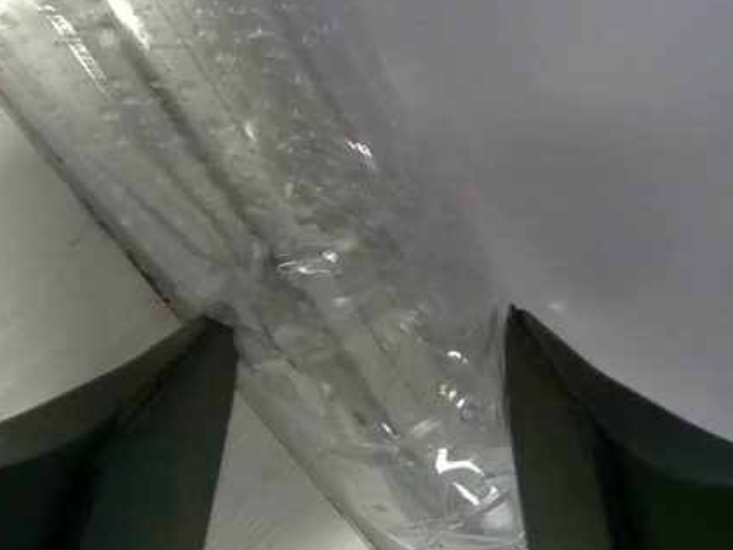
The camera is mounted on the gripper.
Of the spot at pixel (639, 430) and the spot at pixel (178, 354), which has the smaller depth? Answer in a sentence.
Checking the spot at pixel (639, 430) against the spot at pixel (178, 354), the one with less depth is the spot at pixel (639, 430).
Taking depth into account, what's the distance between the spot at pixel (98, 477) and the spot at pixel (483, 395)? (in m) Answer in a sentence.
Between the spot at pixel (98, 477) and the spot at pixel (483, 395), the distance is 0.110 metres.
From the camera's point of view, is the spot at pixel (587, 496) or the spot at pixel (155, 60) farther away? Answer in a sentence.
Between the spot at pixel (155, 60) and the spot at pixel (587, 496), the greater distance from the camera belongs to the spot at pixel (155, 60).
Are the camera and the spot at pixel (483, 395) separated by more than 0.4 metres? (Y/N)
N
Guess how far the spot at pixel (98, 477) is from the lens. (in m) Answer in a sentence.
The range from the camera to the spot at pixel (98, 477) is 0.079 metres.
how far between the spot at pixel (392, 449) and the spot at pixel (155, 60)
(in m) Answer in a sentence.
The actual distance between the spot at pixel (392, 449) and the spot at pixel (155, 60) is close to 0.104 metres.
